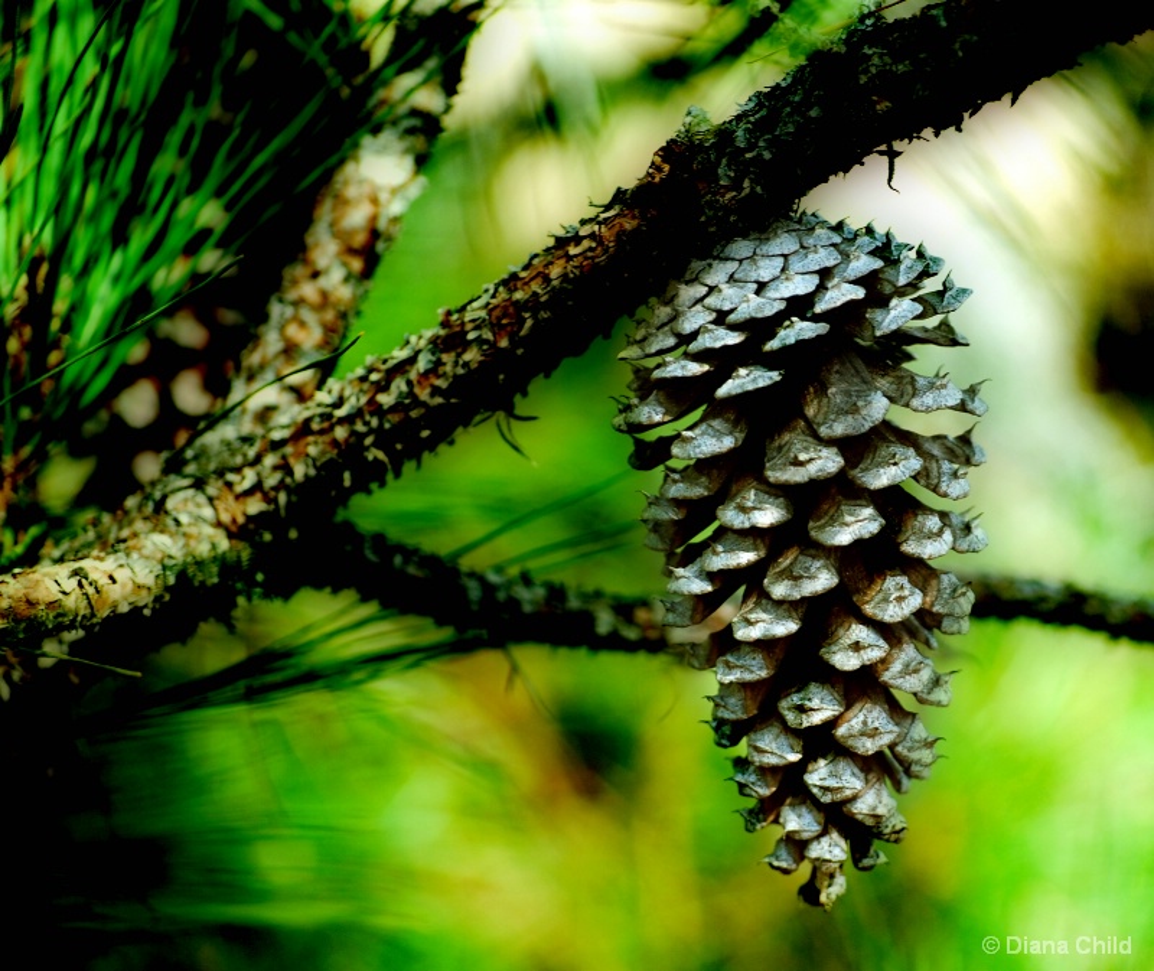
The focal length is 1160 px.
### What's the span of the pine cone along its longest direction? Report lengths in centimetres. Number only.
11.0

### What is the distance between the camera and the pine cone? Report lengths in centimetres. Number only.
19.1

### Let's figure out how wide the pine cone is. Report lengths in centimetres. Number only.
5.2

